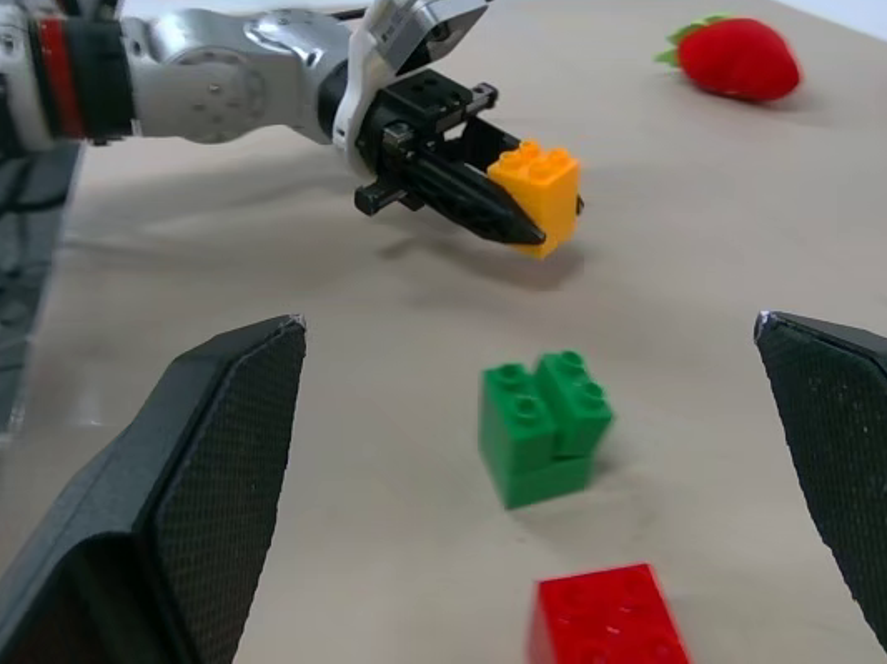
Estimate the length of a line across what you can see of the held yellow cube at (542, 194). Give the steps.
Real size ≈ 5.0 cm
Edges: (524, 142), (560, 244)
Size in the image = √((560 − 524)² + (244 − 142)²) = 108 px
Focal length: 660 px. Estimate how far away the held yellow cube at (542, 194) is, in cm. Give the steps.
Depth = focal length × real size / size in the image = 660 × 5.0 / 108 = 30.6 cm
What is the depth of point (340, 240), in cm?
34.9
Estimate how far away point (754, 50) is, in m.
0.515
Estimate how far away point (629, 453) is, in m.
0.240
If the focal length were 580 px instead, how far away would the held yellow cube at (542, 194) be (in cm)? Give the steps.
Depth = focal length × real size / size in the image = 580 × 5.0 / 108 = 26.9 cm
